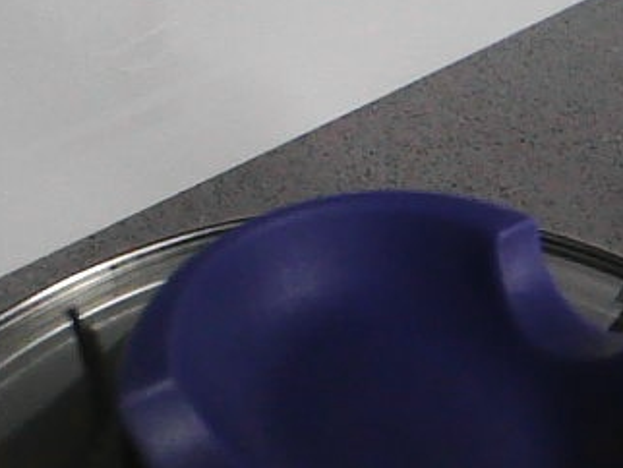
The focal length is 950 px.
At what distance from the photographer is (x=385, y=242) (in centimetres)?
11.0

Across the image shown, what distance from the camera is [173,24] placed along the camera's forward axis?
396 millimetres

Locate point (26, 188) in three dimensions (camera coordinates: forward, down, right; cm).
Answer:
(40.1, -1.9, -11.5)

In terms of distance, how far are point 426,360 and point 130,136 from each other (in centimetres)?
33.2

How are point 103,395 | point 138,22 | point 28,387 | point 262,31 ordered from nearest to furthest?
point 103,395
point 28,387
point 138,22
point 262,31

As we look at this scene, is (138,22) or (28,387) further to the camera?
(138,22)

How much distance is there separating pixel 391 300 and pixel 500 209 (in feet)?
0.05

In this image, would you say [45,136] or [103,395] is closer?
[103,395]

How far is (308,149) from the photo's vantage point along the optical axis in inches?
17.26

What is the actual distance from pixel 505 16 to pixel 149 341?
474mm

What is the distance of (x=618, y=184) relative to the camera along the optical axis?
425 millimetres

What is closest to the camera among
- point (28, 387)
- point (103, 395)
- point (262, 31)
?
point (103, 395)

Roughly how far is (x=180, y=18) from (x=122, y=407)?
1.074ft

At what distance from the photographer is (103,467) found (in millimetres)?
85

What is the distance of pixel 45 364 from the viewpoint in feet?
0.64

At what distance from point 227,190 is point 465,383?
32.1 centimetres

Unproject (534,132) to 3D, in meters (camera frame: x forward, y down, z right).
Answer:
(0.451, -0.049, 0.108)

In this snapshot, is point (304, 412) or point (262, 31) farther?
point (262, 31)

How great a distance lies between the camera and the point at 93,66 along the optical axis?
0.38 meters

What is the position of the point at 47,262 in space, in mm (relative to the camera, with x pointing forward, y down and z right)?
(399, 10, -105)

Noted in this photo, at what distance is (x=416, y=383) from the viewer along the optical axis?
10.2 cm

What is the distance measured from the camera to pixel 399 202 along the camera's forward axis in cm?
11.1

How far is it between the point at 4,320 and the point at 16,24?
186mm
